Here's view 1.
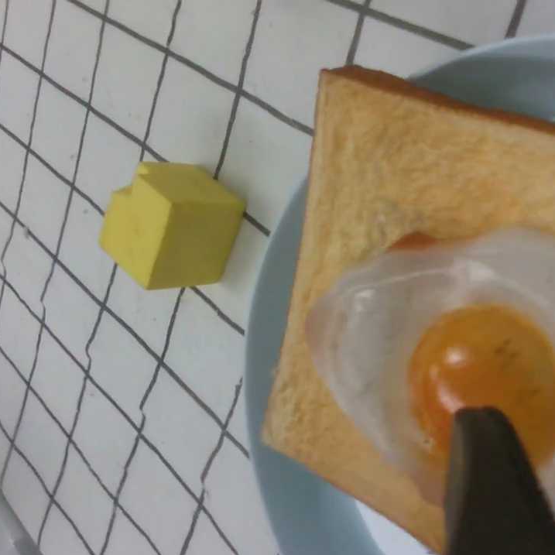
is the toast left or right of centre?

right

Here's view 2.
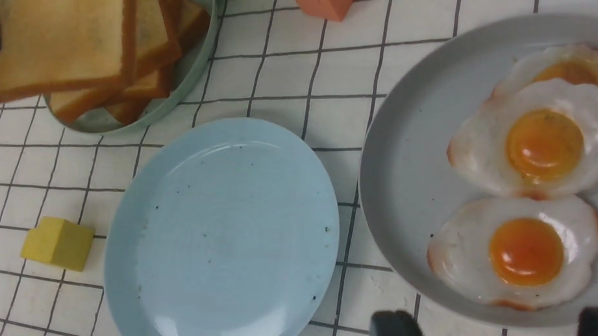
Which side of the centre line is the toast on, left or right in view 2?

left

